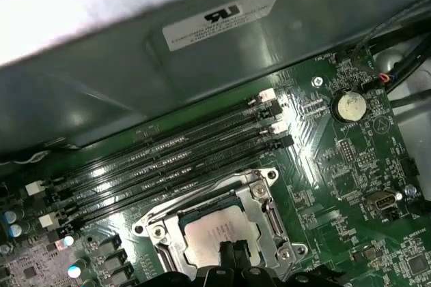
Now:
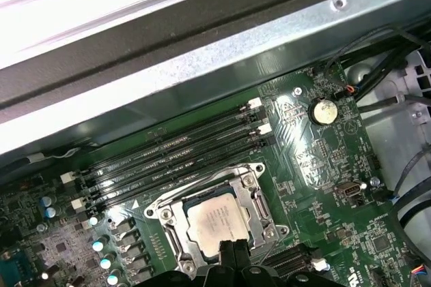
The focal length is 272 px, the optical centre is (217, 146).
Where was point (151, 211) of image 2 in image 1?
[140, 228]
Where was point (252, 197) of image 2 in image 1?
[263, 210]
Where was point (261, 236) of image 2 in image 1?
[275, 258]
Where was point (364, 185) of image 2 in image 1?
[399, 196]
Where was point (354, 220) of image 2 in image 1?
[385, 237]
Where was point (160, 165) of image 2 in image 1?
[151, 171]
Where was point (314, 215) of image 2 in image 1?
[337, 231]
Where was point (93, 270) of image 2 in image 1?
out of view
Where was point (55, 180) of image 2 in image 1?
[23, 191]
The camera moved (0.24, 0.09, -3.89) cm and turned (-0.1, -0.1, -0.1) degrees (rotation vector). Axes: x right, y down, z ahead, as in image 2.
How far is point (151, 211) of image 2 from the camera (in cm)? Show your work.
Match in image 1: (140, 228)
Lens distortion: small
With the camera's turn undone = (140, 228) rotated by (0.1, 0.1, 0.1) degrees = (140, 227)
Shift in y = 227 - 211 = 16 px
Pixels from centre = 227 - 146 = 81 px
Depth = (focal length * move down - pixels from centre * move ahead) / shift = (272 * 0.09 - 81 * (-3.89)) / 16 = (24.48 - (-315.09)) / 16 = 339.57 / 16 = 21.2 cm
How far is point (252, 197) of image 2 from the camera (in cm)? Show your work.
Match in image 1: (263, 210)
Lens distortion: small
With the camera's turn undone = (263, 210) rotated by (0.1, 0.1, 0.1) degrees = (263, 210)
Shift in y = 210 - 197 = 13 px
Pixels from centre = 210 - 146 = 64 px
Depth = (focal length * move down - pixels from centre * move ahead) / shift = (272 * 0.09 - 64 * (-3.89)) / 13 = (24.48 - (-248.96)) / 13 = 273.44 / 13 = 21.0 cm
